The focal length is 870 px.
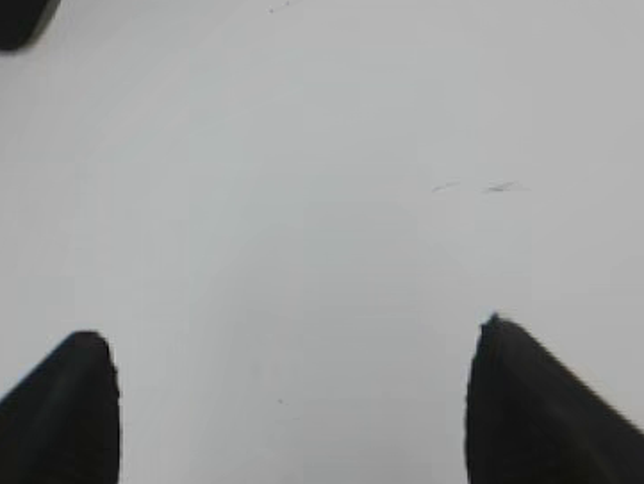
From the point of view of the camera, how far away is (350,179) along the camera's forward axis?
0.389 m

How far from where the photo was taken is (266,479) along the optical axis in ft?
1.051

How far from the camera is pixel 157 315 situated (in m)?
0.348

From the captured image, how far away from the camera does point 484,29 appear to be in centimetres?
44.3

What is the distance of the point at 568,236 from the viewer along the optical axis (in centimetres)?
38.6

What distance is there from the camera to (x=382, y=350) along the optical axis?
35.0 cm

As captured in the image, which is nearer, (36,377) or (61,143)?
(36,377)

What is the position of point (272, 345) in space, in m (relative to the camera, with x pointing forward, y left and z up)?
(0.346, 0.020, -0.041)

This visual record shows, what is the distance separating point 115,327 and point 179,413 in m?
0.043

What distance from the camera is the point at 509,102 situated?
1.380 ft

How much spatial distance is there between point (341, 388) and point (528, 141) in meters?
0.153

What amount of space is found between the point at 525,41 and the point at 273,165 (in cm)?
15.0

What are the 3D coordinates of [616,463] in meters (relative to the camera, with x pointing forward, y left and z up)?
(0.085, -0.028, -0.021)

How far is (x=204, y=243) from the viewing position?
366 mm

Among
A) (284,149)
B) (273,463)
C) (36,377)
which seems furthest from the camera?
(284,149)

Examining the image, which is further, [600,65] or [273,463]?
[600,65]

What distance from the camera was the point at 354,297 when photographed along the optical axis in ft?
1.182

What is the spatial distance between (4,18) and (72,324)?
0.150 meters

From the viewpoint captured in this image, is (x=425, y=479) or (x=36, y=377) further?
(x=425, y=479)

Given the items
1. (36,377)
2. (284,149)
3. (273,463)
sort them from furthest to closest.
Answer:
(284,149) > (273,463) > (36,377)

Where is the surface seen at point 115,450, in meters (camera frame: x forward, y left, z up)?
(0.116, 0.027, -0.028)

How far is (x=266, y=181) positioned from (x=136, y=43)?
9.9cm

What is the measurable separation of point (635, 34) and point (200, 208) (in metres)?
0.245
